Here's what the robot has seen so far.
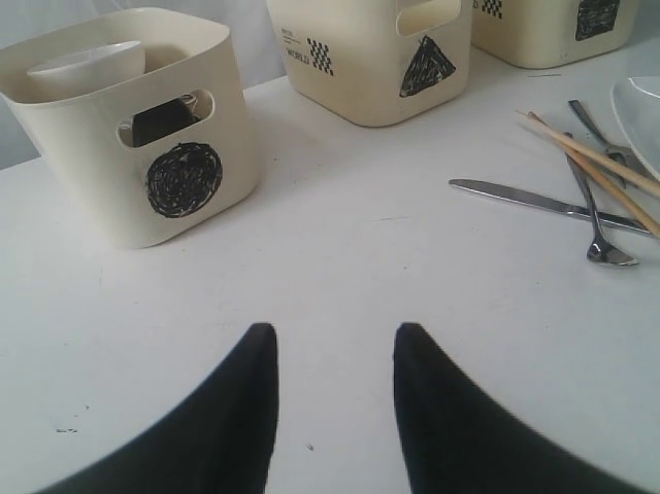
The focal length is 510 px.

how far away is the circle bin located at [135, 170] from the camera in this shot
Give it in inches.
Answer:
Roughly 15.2 inches
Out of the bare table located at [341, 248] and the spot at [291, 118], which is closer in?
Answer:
The bare table located at [341, 248]
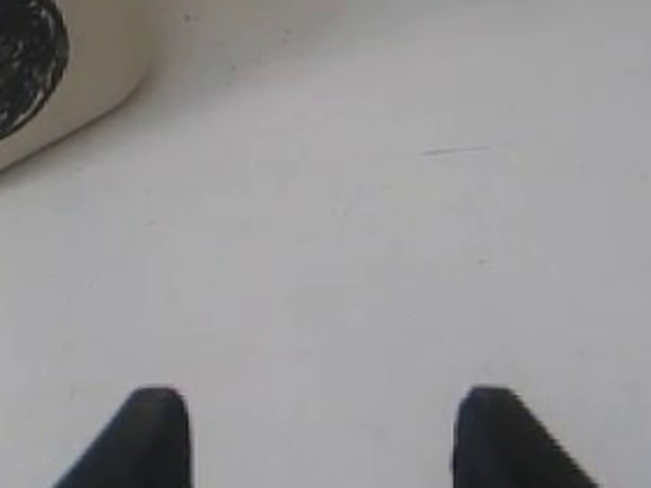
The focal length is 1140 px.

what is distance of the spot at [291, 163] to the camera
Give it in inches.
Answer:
Roughly 16.8 inches
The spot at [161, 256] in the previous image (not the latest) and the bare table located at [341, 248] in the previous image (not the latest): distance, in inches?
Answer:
Roughly 6.0 inches
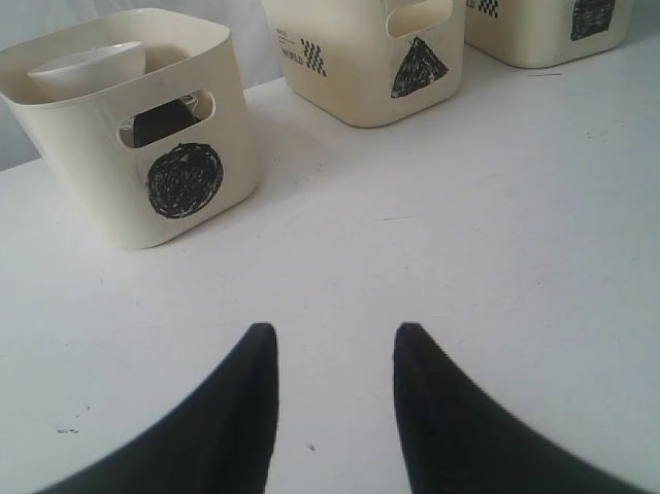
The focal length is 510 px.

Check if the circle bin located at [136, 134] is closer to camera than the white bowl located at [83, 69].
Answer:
Yep
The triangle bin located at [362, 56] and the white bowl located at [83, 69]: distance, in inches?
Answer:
Roughly 10.3 inches
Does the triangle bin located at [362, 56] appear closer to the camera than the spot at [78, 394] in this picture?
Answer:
Nope
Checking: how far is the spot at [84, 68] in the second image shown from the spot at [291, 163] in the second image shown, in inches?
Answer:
Roughly 3.6 inches
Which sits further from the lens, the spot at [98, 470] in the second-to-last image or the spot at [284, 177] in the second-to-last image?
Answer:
The spot at [284, 177] in the second-to-last image
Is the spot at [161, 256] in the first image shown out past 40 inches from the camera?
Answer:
Nope
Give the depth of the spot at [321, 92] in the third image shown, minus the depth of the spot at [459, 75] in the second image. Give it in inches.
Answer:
5.2 inches
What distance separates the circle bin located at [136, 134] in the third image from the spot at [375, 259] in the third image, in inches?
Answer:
Roughly 8.1 inches
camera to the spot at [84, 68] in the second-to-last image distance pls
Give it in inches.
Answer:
Roughly 17.4 inches
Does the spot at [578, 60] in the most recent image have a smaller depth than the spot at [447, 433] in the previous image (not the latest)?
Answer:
Nope
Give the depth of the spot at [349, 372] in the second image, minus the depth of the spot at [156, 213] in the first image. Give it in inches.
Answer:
-3.0 inches
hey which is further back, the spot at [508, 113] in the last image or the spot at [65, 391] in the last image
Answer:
The spot at [508, 113] in the last image
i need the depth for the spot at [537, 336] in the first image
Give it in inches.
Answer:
Roughly 11.8 inches
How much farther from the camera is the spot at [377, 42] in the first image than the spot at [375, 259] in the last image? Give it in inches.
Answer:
4.2 inches
